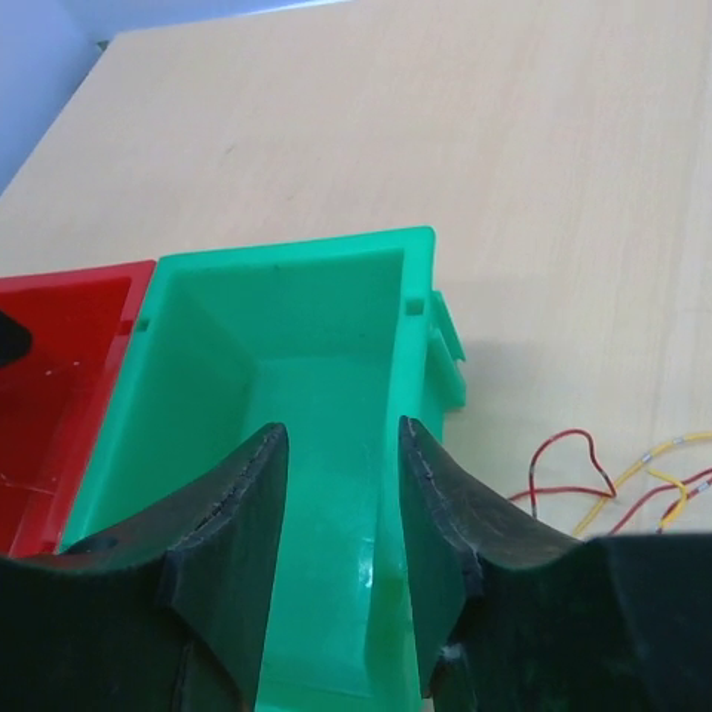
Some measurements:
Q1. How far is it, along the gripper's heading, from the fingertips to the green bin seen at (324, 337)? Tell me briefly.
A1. The axial distance from the jaws to the green bin seen at (324, 337) is 10.1 cm.

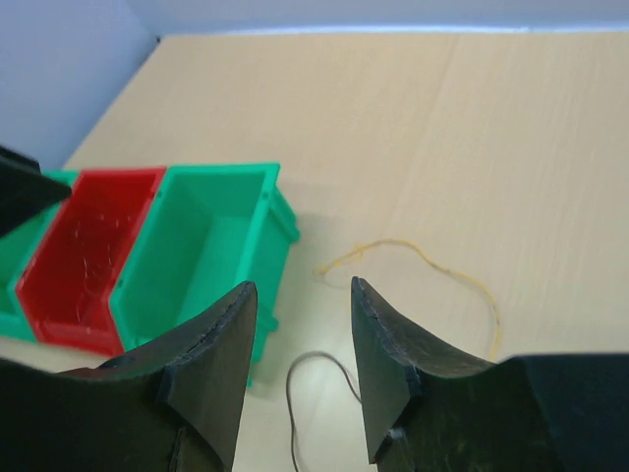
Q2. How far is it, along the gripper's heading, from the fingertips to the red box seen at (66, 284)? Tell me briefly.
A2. The axial distance from the jaws to the red box seen at (66, 284) is 13.9 cm.

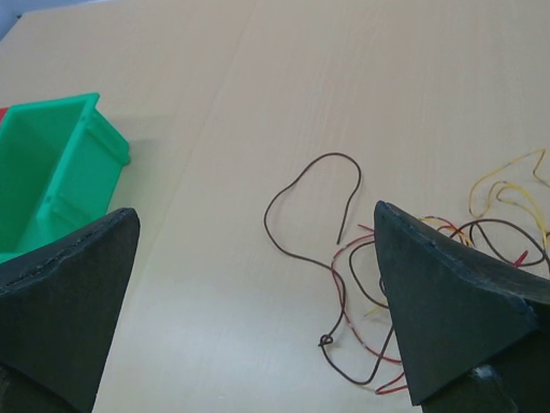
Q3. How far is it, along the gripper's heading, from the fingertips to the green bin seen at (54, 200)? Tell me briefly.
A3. The axial distance from the jaws to the green bin seen at (54, 200) is 12.4 cm.

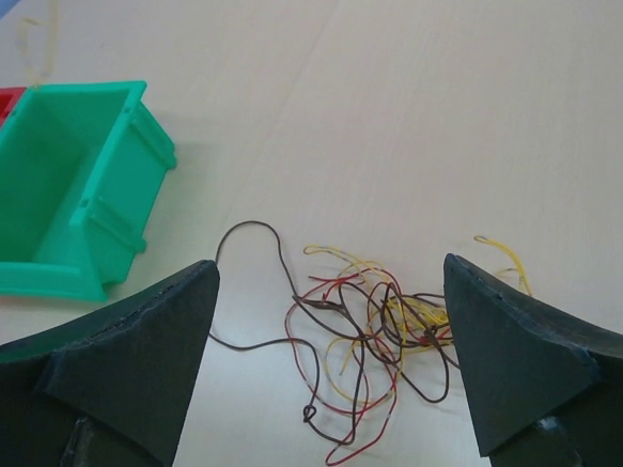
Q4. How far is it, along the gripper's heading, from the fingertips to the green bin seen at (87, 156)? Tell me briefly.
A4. The axial distance from the jaws to the green bin seen at (87, 156) is 24.1 cm.

